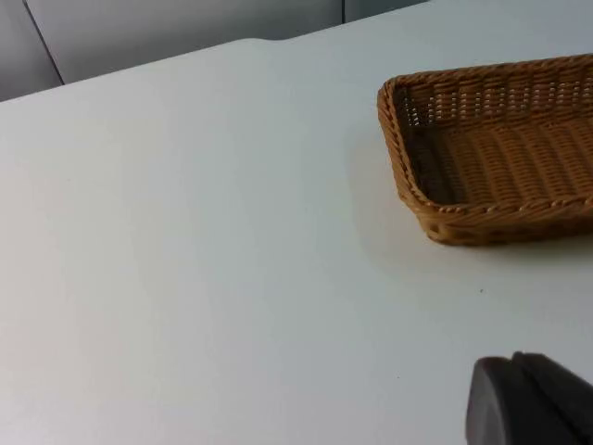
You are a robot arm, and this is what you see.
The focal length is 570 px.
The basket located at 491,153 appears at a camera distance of 0.555 m.
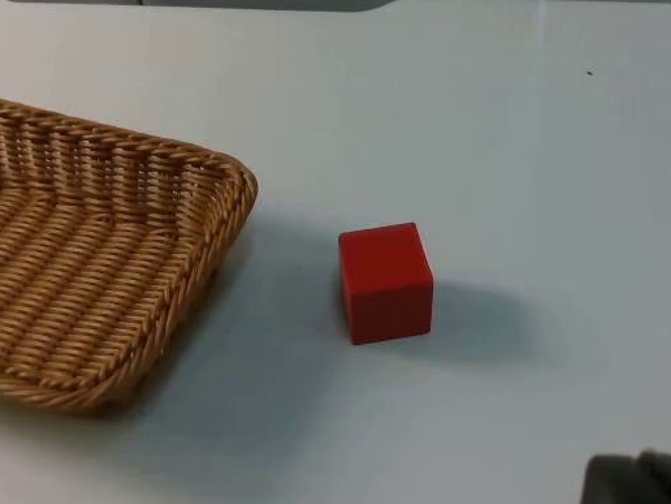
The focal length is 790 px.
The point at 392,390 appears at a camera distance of 0.467 m.
